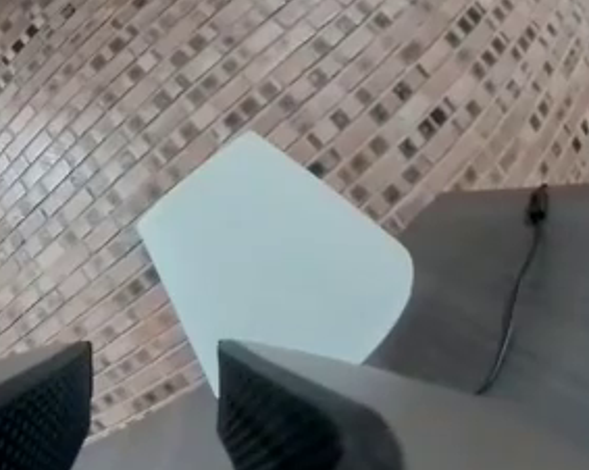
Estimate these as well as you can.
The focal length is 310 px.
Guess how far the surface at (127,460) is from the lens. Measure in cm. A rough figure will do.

Approximately 58 cm

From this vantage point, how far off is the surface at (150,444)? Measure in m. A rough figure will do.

Approximately 0.61 m

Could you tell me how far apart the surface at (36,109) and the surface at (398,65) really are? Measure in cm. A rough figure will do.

Approximately 112 cm

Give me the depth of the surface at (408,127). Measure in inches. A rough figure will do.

Approximately 35 in

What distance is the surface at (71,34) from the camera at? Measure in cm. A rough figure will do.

Approximately 69 cm

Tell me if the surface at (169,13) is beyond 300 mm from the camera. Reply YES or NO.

YES

